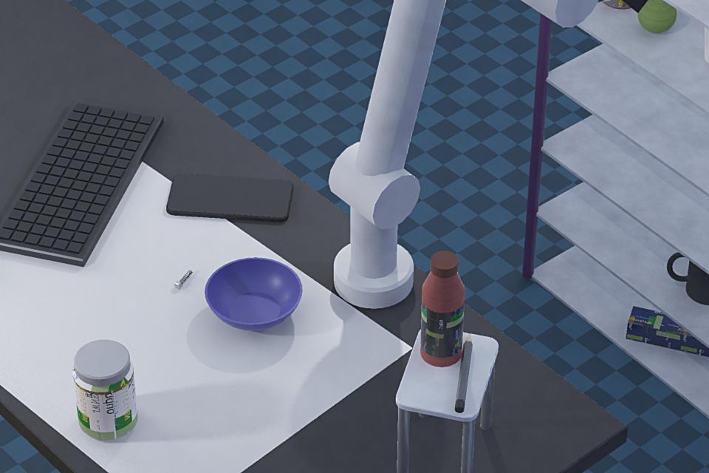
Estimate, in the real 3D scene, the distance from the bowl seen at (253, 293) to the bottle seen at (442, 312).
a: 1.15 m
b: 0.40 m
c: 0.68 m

b

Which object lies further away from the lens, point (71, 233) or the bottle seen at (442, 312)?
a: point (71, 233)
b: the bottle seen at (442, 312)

a

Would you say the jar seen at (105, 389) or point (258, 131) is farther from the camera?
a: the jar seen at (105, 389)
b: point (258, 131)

b

